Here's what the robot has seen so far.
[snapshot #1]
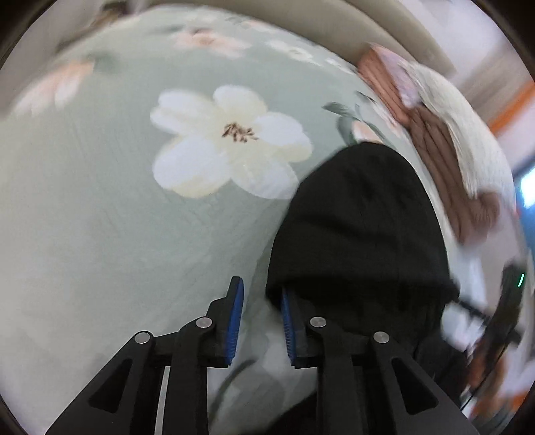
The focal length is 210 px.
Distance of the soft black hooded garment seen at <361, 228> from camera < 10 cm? no
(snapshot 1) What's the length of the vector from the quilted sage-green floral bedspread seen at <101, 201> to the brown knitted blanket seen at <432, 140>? approx. 87.0 cm
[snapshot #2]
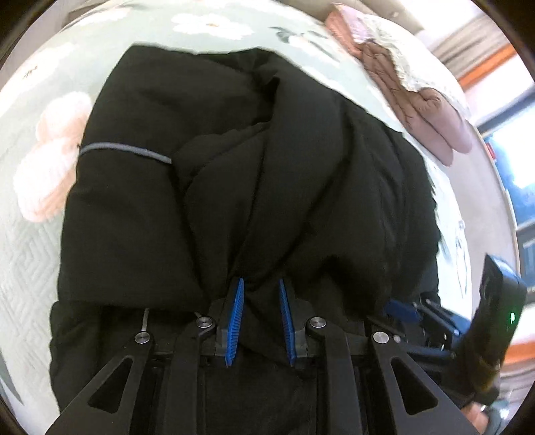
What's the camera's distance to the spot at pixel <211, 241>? approx. 11.3 cm
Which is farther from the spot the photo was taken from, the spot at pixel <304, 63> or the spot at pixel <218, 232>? the spot at pixel <304, 63>
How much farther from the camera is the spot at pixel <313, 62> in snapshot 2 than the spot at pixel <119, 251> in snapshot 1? 27.3 cm
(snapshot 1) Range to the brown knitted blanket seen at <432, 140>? approx. 50.4 cm
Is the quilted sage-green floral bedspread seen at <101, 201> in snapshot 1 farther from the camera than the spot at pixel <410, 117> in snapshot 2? no
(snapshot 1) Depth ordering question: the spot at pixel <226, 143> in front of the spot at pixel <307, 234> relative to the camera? no
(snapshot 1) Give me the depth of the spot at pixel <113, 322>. approx. 9.6 cm
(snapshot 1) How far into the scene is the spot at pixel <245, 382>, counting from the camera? approx. 11.3 cm
